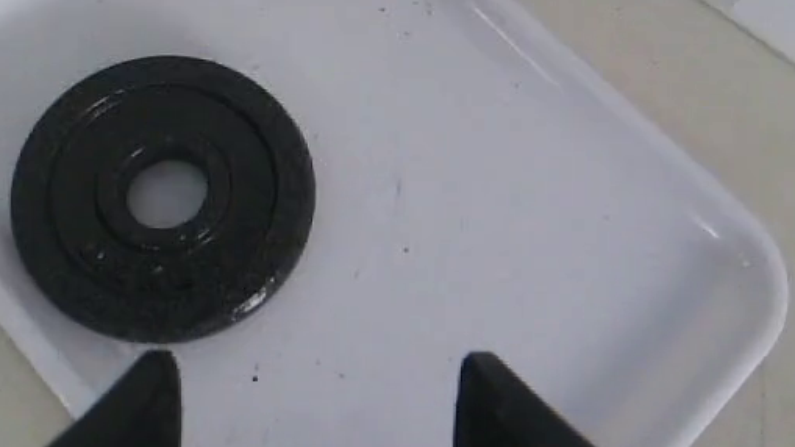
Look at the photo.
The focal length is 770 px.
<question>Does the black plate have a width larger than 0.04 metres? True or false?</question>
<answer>true</answer>
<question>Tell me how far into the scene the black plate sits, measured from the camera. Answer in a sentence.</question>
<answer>Measured from the camera, the black plate is 0.231 metres away.</answer>
